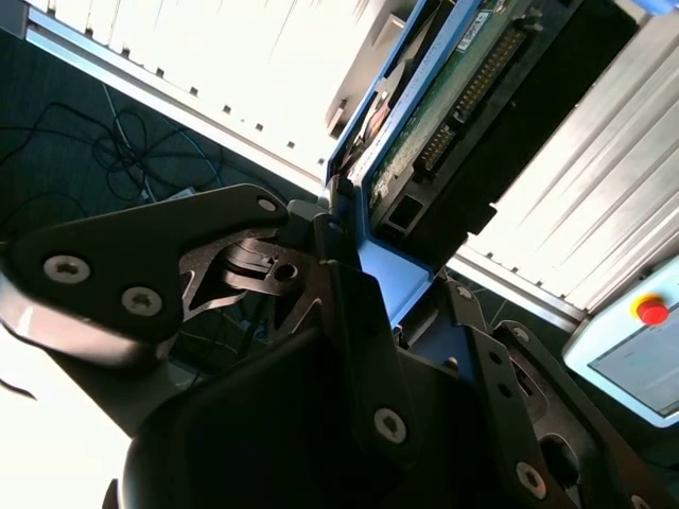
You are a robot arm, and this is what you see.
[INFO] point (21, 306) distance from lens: 6 centimetres
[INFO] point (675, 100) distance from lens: 42 centimetres
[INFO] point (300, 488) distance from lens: 6 centimetres
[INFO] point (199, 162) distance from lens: 136 centimetres
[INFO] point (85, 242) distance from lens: 7 centimetres
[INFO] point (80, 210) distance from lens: 145 centimetres
